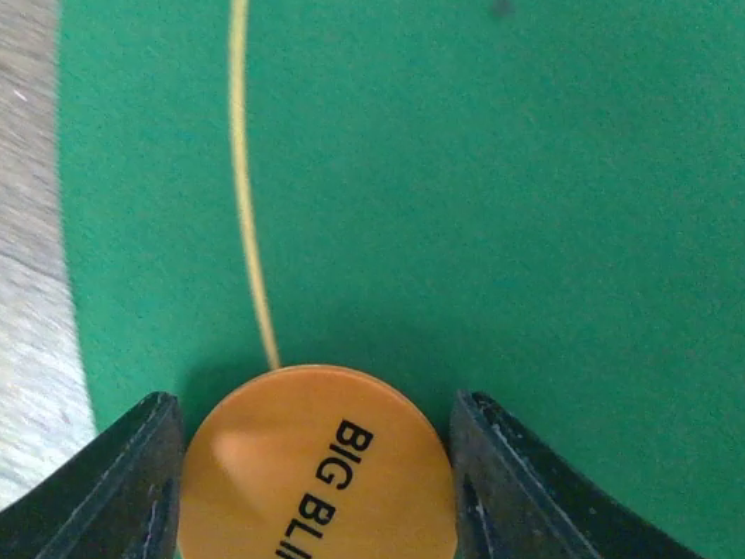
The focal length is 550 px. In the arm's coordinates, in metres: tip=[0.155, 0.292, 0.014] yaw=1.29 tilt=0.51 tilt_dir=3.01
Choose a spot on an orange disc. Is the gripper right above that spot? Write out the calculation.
Orange disc: at (317, 469)
Spot straight below the gripper: (319, 429)
Gap right in the image: about -0.001 m
Gap up in the image: about -0.005 m
Image right, in the arm's axes = (cos(yaw), sin(yaw)) = (cos(1.29), sin(1.29)) = (0.277, 0.961)
Image up, in the arm's axes = (-sin(yaw), cos(yaw)) = (-0.961, 0.277)
Move = gap right * image right + gap up * image up = -0.001 * (0.277, 0.961) + (-0.005) * (-0.961, 0.277) = (0.005, -0.002) m
Goal = tip + move = (0.155, 0.292) + (0.005, -0.002) = (0.160, 0.290) m
Distance to move = sqrt(0.005^2 + (-0.002)^2) = 0.005 m
Lined up (within 0.02 m)? 0.005 < 0.02, so yes
